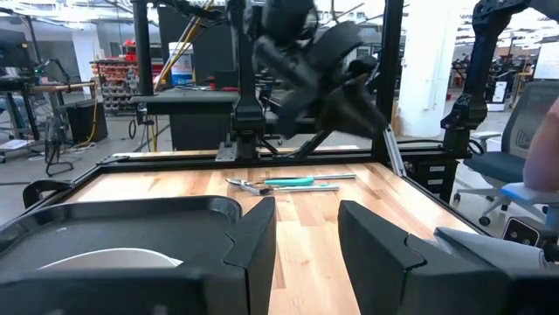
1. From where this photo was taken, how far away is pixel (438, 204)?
21.1 in
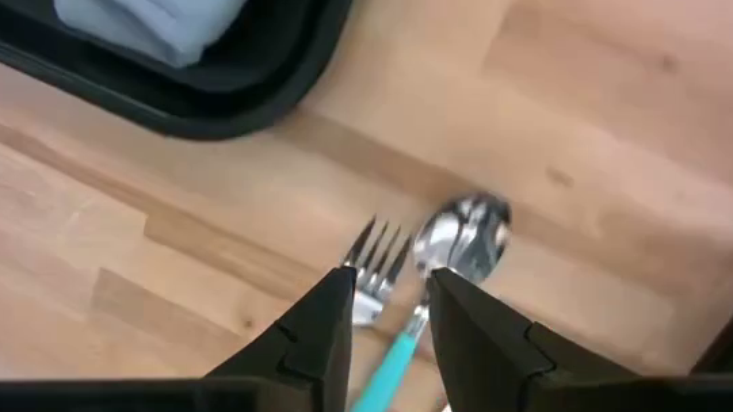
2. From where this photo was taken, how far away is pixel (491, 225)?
7.8 in
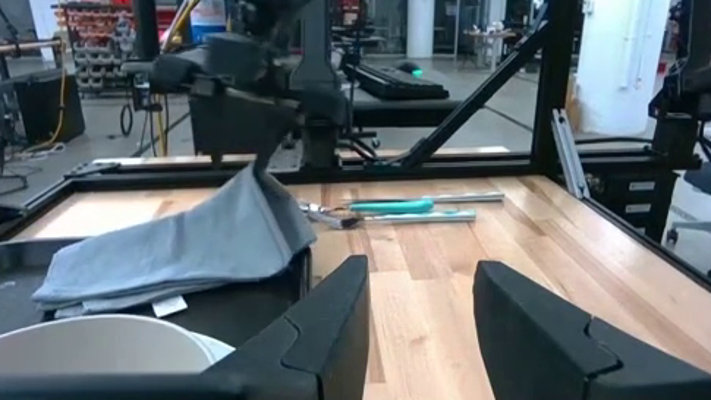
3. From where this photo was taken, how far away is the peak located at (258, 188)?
19.0 in
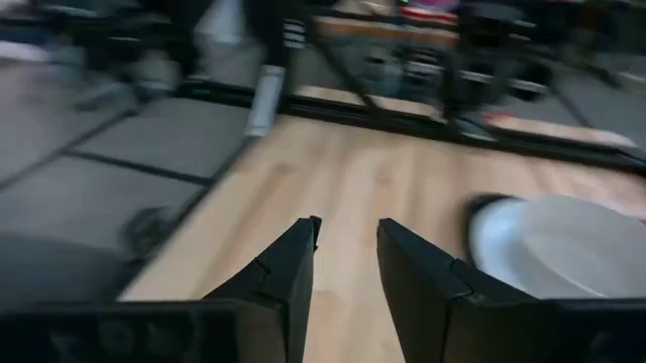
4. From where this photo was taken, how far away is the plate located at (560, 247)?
15.7 in
